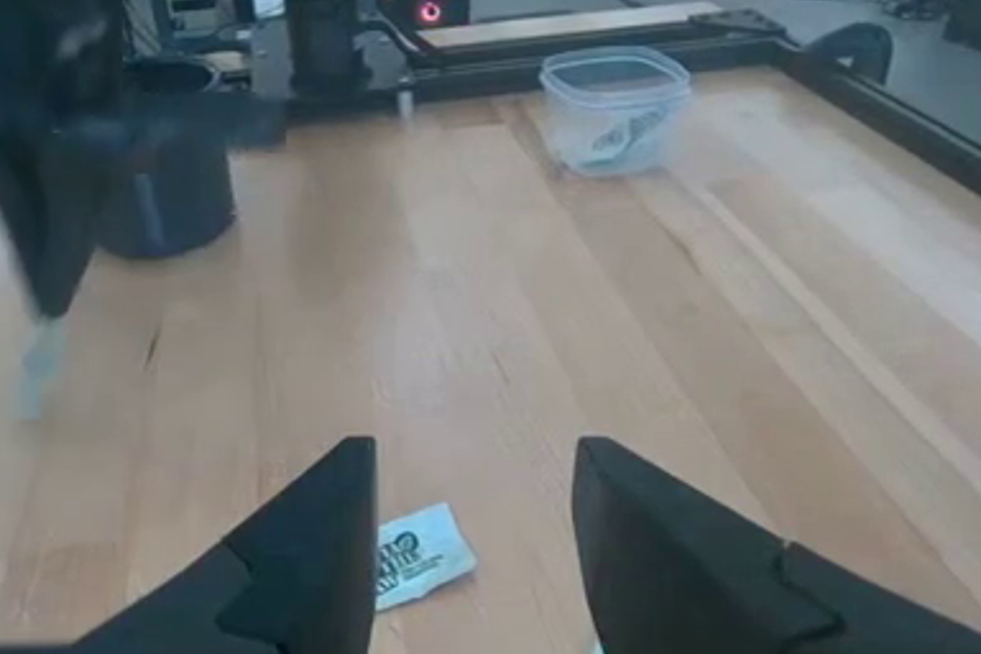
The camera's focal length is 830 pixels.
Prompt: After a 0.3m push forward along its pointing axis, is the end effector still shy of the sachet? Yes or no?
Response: no

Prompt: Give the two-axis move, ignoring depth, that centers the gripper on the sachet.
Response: left by 0.009m, then down by 0.120m

